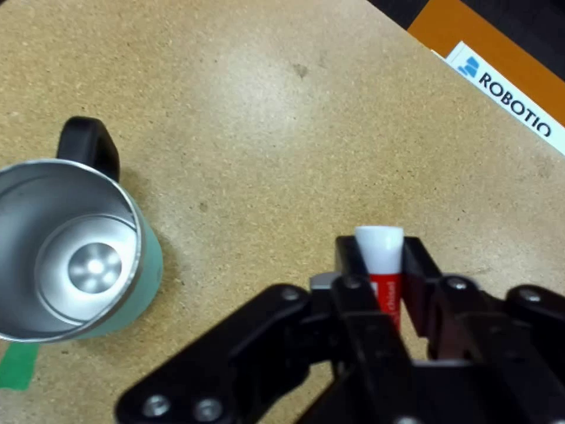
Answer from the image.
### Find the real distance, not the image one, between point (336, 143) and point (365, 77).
0.075 metres.

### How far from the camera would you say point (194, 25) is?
0.371 metres.

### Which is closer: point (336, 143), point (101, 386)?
Point (101, 386).

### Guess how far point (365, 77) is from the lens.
0.387 metres.

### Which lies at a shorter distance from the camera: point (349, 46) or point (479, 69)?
Point (349, 46).

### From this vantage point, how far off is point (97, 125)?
0.249 metres.

